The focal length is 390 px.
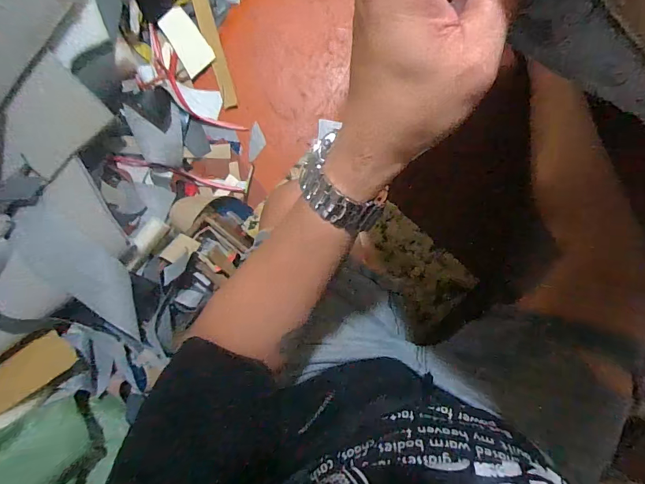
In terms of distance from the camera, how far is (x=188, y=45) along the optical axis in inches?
26.70

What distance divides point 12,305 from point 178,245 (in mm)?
235

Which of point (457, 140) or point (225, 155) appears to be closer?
point (457, 140)

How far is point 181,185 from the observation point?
2.220 feet

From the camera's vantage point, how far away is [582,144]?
1.816ft

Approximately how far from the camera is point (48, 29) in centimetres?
58.7

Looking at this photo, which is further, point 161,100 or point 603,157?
point 161,100

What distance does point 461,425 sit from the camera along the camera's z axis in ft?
1.231

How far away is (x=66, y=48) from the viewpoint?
1.974 feet

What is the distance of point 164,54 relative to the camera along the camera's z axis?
66.7 cm

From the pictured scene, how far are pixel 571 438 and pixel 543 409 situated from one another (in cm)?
3.9

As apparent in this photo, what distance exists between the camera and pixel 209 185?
2.224 feet

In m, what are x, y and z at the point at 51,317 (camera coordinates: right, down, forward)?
(-0.409, 0.114, 0.587)

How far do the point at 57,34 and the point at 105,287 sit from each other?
1.291 ft

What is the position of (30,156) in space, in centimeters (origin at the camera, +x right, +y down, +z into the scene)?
(-45.4, -13.3, 60.6)

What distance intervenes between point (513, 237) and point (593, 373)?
0.713 ft

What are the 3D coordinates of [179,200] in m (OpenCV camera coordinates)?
(-0.247, -0.072, 0.669)

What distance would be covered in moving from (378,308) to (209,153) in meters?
0.407

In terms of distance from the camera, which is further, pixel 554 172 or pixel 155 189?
pixel 155 189

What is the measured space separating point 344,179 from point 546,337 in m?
0.431

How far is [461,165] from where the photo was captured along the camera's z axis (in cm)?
61.5
